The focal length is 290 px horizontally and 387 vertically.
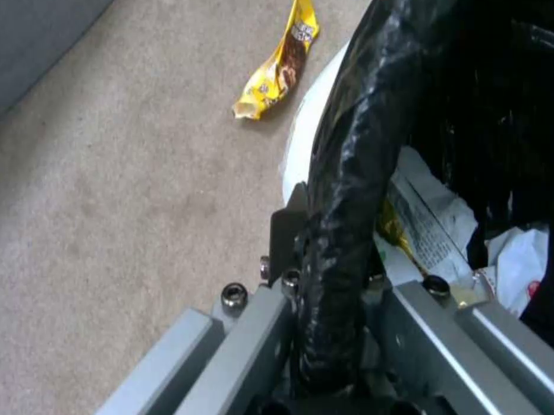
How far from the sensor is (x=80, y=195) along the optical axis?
1.487 feet

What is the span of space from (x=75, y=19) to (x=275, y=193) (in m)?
0.447

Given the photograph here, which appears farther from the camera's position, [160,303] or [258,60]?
[258,60]

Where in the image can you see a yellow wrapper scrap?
[391,225]

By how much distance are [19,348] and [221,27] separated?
48.6cm

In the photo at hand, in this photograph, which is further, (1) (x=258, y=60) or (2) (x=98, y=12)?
(2) (x=98, y=12)

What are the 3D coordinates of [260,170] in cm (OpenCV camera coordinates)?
(-2.5, -4.1, 43.4)

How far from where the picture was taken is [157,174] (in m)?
0.450

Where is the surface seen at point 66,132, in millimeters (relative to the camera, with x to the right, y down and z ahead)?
(-359, -97, 487)

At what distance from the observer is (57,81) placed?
0.517 m

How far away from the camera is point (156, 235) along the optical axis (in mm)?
425

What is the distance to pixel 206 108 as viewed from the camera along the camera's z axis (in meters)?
0.473

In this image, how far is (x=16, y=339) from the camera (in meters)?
0.403

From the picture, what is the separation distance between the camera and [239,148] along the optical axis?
448 millimetres

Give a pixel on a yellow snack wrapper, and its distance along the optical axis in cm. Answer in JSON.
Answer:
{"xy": [280, 66], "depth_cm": 45.6}

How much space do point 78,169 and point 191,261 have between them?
0.773ft

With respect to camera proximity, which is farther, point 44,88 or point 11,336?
point 44,88

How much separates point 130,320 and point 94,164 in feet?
0.678

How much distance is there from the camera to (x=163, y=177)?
448 mm
